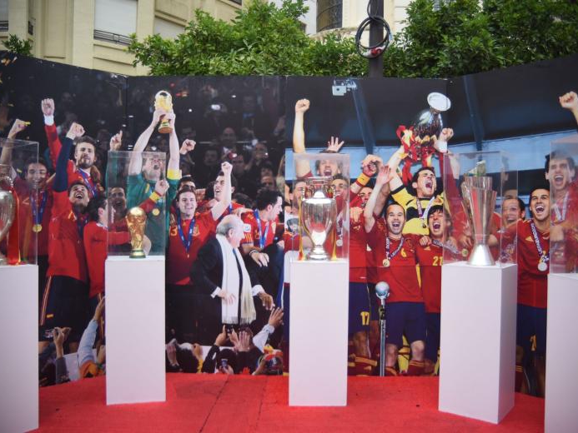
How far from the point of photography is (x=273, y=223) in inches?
164

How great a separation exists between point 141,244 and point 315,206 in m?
1.28

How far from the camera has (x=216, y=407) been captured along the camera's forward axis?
11.4 feet

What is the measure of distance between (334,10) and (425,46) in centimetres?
825

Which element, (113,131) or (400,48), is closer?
(113,131)

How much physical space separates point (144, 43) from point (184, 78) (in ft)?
11.9

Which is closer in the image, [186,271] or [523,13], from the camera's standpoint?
[186,271]

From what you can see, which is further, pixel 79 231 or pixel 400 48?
pixel 400 48

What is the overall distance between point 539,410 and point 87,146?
3810 millimetres

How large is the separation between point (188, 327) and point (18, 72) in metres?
2.29

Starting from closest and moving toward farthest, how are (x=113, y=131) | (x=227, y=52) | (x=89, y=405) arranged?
(x=89, y=405), (x=113, y=131), (x=227, y=52)

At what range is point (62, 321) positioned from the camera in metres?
3.91

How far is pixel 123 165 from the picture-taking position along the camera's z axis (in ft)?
12.0

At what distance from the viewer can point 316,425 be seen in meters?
3.18

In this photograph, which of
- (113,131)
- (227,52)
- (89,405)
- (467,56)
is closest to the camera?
(89,405)

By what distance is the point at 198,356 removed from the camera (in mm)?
4206

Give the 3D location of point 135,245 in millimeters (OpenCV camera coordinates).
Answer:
(-1090, 205, 3658)

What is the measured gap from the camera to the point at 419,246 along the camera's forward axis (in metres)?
4.16

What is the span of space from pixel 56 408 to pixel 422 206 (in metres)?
3.06

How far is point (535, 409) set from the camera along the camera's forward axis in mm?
3424

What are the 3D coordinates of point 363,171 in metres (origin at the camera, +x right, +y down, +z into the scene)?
(0.61, -0.37, 4.17)

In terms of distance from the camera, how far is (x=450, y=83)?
416 centimetres

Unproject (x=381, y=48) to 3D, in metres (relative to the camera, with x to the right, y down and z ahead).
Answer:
(0.81, -1.47, 4.45)
